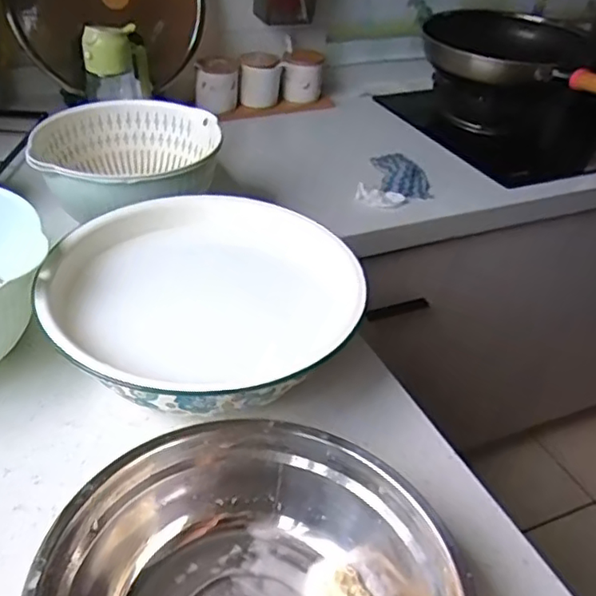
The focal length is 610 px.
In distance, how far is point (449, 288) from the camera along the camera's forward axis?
115.7cm

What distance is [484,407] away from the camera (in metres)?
1.507

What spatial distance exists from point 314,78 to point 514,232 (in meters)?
0.492

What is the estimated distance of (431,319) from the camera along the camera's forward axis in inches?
48.00

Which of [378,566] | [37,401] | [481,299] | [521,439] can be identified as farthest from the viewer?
[521,439]

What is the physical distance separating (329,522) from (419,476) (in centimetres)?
10.1

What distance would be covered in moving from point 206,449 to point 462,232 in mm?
733

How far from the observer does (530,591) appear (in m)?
0.429

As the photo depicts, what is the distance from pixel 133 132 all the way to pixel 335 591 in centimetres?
66.5

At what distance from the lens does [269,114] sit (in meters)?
1.260

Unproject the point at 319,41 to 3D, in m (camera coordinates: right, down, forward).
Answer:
(0.043, -0.532, 1.322)

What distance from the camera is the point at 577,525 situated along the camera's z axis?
150.3 cm

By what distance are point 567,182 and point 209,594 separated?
0.932 metres

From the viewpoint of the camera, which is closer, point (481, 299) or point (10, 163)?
point (10, 163)

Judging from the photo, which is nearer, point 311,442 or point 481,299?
point 311,442

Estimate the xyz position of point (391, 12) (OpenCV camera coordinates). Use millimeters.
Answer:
(196, -602, 1356)

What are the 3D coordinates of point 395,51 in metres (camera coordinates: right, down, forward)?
(0.212, -0.542, 1.410)

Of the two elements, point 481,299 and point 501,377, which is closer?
point 481,299

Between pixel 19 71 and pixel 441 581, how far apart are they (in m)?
1.019

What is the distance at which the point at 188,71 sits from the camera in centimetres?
114.3

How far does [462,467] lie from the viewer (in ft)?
1.667

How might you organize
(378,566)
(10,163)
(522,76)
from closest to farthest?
(378,566), (10,163), (522,76)

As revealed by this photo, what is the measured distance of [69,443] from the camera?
1.614 feet
